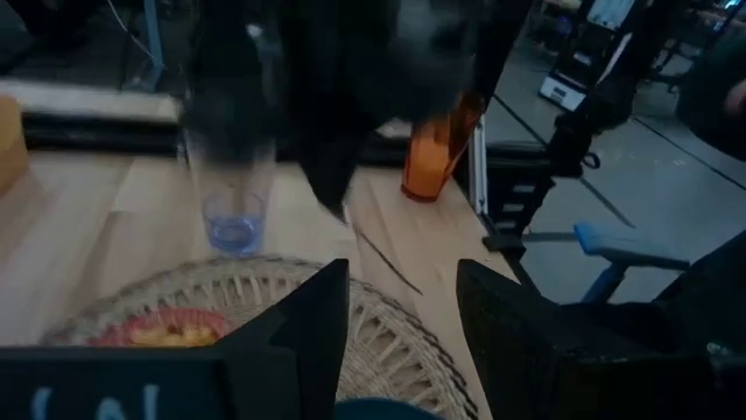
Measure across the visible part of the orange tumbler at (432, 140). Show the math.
Real size ≈ 7.2 cm
Endpoints: (413, 132), (461, 154)
Size in the image = √((461 - 413)² + (154 - 132)²) = 53 px
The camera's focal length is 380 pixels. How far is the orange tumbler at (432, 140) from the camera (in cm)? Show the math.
Depth = focal length · real size / size in the image = 380 · 7.2 / 53 = 51.6 cm
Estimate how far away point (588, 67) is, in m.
3.325
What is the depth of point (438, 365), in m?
0.344
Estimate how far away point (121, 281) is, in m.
0.355
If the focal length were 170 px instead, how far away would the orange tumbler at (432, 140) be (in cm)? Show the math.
Depth = focal length · real size / size in the image = 170 · 7.2 / 53 = 23.1 cm
